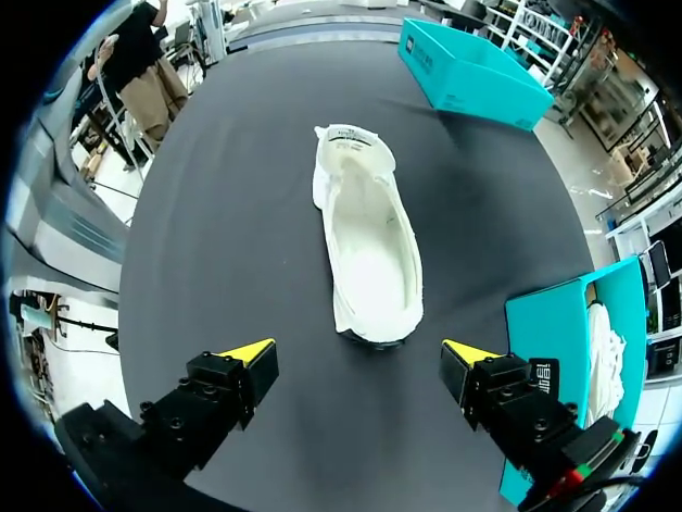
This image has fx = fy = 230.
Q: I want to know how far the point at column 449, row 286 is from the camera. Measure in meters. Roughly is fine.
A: 0.27m.
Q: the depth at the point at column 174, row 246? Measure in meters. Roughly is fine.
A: 0.30m.
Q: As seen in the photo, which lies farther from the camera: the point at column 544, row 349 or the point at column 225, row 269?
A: The point at column 225, row 269.
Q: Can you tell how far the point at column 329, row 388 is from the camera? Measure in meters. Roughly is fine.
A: 0.24m.
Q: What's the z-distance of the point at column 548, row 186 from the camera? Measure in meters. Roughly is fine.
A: 0.32m.
